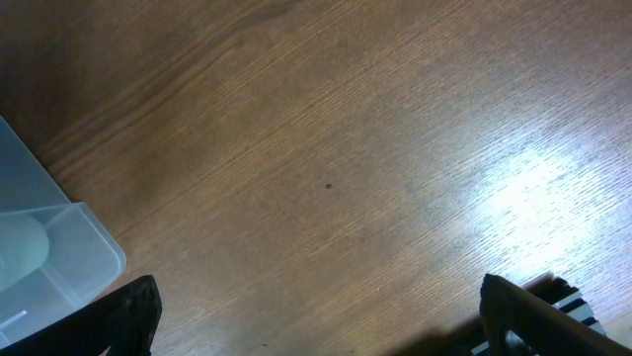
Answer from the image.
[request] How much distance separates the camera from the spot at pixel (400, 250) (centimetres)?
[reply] 28.3 centimetres
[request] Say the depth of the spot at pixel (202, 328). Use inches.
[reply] 11.9 inches
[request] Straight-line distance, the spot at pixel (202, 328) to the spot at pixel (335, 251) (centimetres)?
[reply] 14.7 centimetres
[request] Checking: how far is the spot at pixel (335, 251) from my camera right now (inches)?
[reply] 11.2 inches
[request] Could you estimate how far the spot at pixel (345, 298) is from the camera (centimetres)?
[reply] 29.1 centimetres
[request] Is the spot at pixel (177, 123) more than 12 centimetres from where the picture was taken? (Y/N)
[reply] Y
